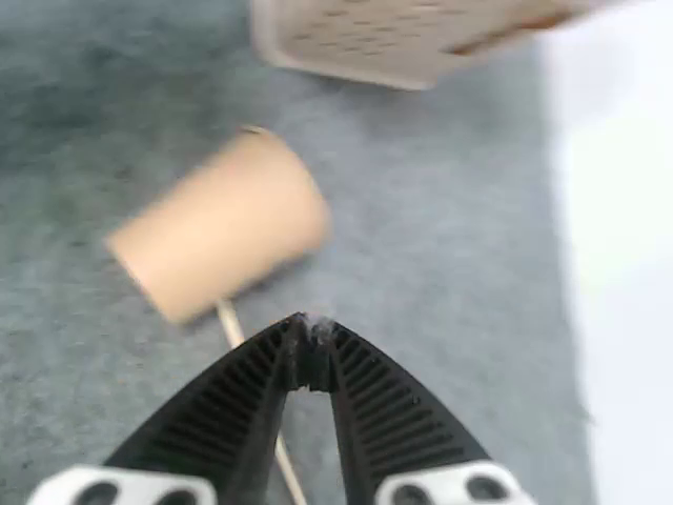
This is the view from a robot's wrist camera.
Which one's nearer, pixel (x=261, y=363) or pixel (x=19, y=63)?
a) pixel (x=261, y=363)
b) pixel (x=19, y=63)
a
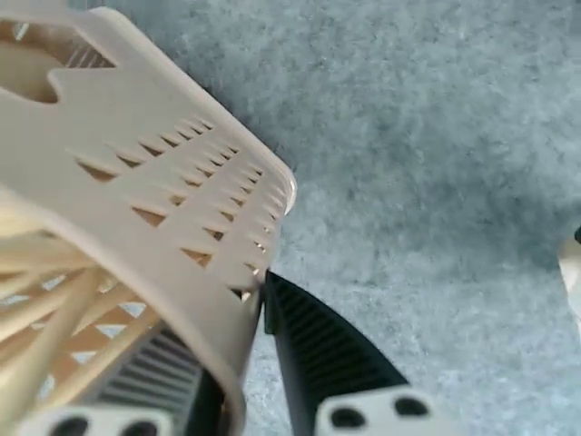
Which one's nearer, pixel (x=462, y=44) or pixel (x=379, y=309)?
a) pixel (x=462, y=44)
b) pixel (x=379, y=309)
a
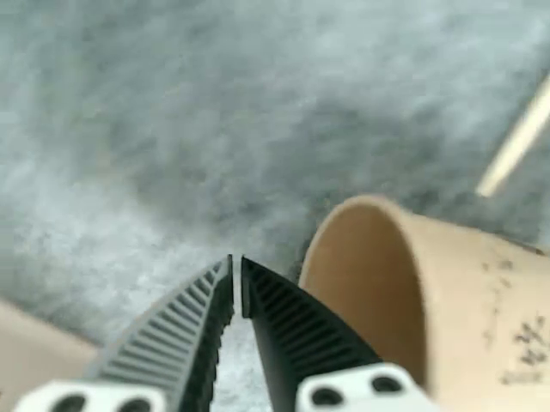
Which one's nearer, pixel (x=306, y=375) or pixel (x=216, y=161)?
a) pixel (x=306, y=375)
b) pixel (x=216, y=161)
a
